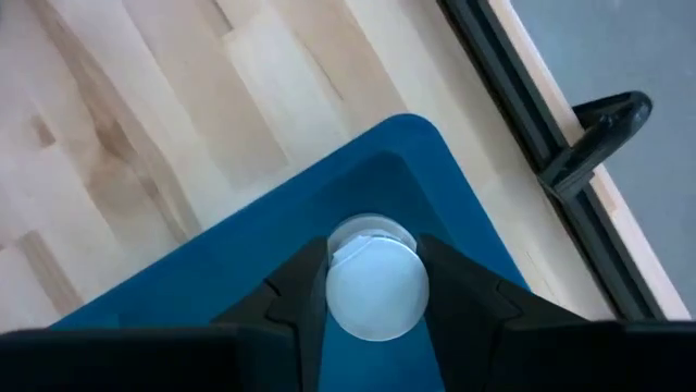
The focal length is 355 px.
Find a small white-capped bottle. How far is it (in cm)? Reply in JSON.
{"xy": [376, 284], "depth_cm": 9.1}
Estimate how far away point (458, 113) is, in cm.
23.8
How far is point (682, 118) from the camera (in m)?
1.045
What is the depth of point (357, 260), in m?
0.091
